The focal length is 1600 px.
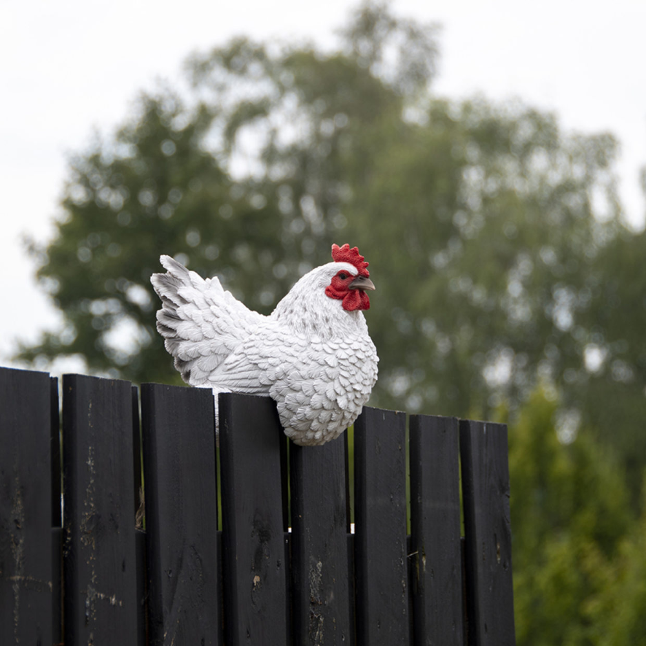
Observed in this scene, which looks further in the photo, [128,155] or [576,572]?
[128,155]

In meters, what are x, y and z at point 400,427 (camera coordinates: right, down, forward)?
(0.24, 0.32, 4.85)

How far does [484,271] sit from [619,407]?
309cm

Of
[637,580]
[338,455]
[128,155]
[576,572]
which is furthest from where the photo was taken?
[128,155]

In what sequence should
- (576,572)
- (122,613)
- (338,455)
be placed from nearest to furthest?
(122,613) < (338,455) < (576,572)

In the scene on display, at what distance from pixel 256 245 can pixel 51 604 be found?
85.4ft

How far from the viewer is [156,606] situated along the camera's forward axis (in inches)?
137

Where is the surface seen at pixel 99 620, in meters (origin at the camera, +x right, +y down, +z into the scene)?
(-0.45, 0.60, 3.25)

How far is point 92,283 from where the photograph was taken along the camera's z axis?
80.3 ft

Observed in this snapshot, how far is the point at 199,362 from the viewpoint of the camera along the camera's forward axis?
4.43 m

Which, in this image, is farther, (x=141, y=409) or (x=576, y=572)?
(x=576, y=572)

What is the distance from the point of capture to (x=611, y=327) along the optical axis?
2487 centimetres

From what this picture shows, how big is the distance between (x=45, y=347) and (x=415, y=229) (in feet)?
22.9

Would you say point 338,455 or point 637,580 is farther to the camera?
point 637,580

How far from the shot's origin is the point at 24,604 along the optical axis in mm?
3027

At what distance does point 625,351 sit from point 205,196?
723 centimetres

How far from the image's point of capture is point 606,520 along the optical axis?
1648 cm

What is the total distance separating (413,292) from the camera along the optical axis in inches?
1080

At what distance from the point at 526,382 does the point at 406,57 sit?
9.57 m

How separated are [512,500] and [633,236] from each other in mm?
9711

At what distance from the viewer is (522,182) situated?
2967cm

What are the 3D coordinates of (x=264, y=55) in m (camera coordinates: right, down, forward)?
(-1.22, -5.57, 33.34)

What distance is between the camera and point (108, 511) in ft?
11.0
